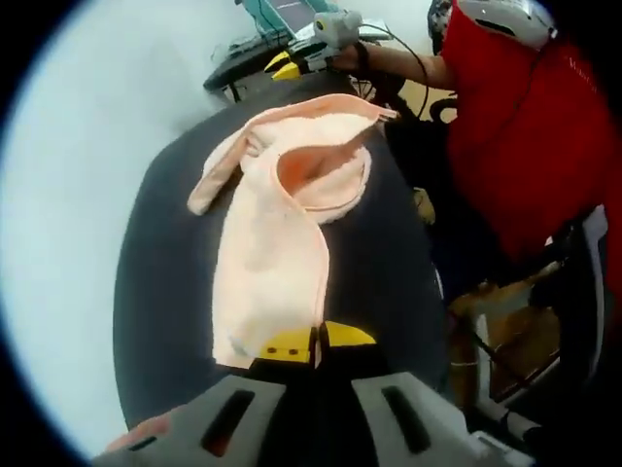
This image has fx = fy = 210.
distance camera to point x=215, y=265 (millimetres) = 257
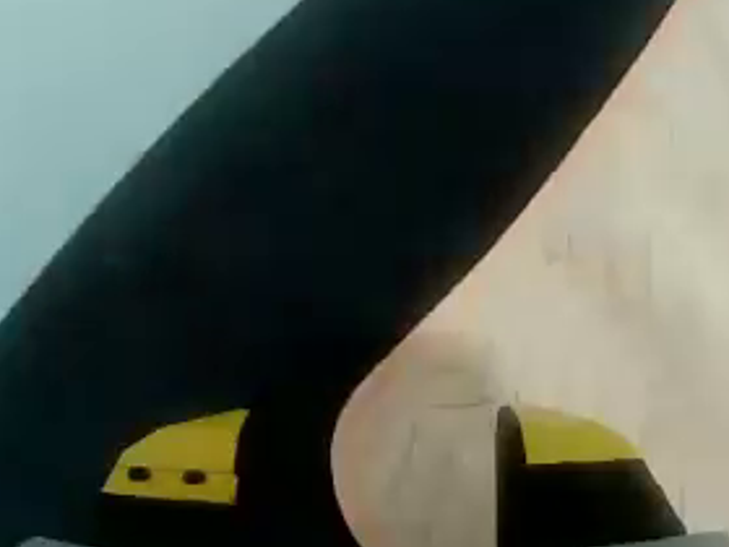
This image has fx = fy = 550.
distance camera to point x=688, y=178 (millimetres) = 174
